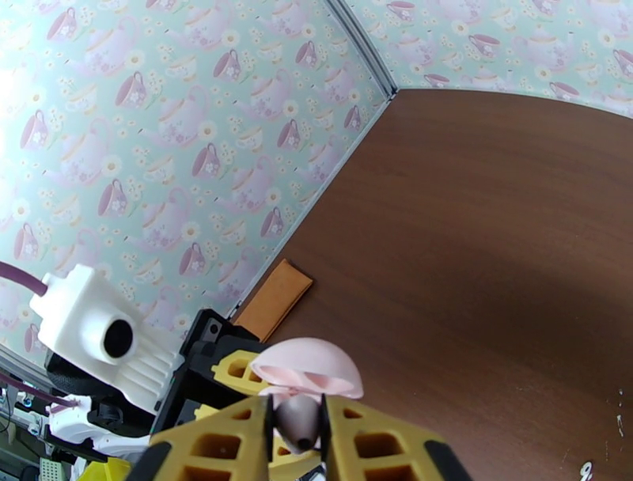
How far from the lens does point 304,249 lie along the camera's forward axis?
0.612 metres

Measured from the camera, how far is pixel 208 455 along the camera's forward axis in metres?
0.068

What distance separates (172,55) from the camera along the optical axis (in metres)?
0.490

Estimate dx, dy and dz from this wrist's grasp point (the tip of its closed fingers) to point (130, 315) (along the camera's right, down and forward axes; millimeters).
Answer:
(-89, -13, 58)

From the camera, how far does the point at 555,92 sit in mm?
446

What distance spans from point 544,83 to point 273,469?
0.724 meters

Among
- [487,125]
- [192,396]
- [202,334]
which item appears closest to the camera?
[192,396]

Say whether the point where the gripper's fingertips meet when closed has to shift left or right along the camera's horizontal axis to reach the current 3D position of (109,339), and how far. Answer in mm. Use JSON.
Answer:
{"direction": "left", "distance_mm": 86}

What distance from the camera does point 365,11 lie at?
24.17 inches

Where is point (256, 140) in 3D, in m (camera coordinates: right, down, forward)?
(-0.093, -0.204, 0.641)

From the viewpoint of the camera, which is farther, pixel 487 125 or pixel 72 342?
pixel 487 125

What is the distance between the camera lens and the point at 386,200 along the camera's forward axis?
22.07 inches

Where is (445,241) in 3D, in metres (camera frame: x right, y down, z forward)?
(0.205, -0.002, 0.447)

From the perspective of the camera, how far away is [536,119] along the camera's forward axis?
0.446 m

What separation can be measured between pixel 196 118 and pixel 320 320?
0.413m

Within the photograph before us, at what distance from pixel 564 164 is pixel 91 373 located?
0.589m

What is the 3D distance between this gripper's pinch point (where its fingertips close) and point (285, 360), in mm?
25

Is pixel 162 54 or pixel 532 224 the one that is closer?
pixel 532 224

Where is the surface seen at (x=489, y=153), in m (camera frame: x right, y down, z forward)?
(0.313, -0.149, 0.477)

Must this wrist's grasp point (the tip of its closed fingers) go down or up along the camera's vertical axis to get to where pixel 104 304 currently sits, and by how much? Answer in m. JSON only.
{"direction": "up", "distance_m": 0.021}

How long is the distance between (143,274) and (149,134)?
0.255 meters

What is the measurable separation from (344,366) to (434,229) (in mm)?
408

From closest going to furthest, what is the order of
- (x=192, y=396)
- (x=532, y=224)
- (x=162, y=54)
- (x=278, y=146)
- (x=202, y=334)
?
(x=192, y=396)
(x=202, y=334)
(x=532, y=224)
(x=162, y=54)
(x=278, y=146)

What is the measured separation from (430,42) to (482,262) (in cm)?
50.4

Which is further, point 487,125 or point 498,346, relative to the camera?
point 487,125

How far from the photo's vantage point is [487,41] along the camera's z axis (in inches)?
18.85

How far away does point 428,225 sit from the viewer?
0.482 metres
